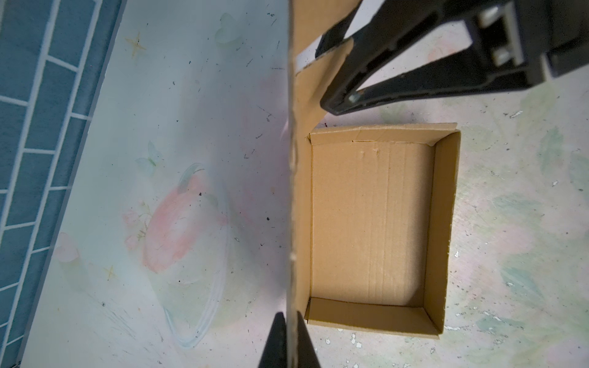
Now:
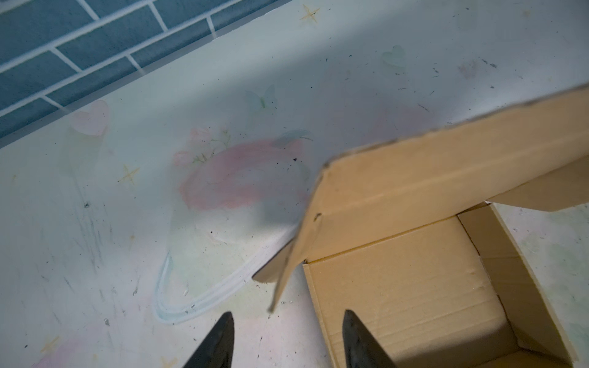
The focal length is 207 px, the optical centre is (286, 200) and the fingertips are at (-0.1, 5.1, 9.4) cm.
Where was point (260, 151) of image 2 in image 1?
[174, 204]
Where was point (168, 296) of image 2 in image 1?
[180, 332]
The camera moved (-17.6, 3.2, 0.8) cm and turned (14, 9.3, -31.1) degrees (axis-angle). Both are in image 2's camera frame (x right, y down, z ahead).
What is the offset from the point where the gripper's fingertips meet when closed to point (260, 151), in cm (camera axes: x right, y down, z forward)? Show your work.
Match in image 1: (174, 204)
Lens distortion: small
Without the rotation = (174, 204) rotated by (-14, -9.3, 31.1) degrees = (130, 181)
Shift in x = 130 - 260 = -130 px
Pixels from centre = 130 - 286 = -156 px
Depth = (focal length · move right - pixels from centre · move ahead) / shift = (207 · (-17.6) - (-156) · 0.8) / (-130) = (-3643.2 - (-124.8)) / (-130) = -3518.4 / (-130) = 27.1 cm
Right of the camera ≈ -3.5 cm
Down from the camera ≈ -6.0 cm
Offset = (right, down, depth) - fingertips = (-3.5, -6.0, 27.1) - (-0.1, 5.1, 9.4) = (-3.4, -11.1, 17.7) cm
Between the fingers? no
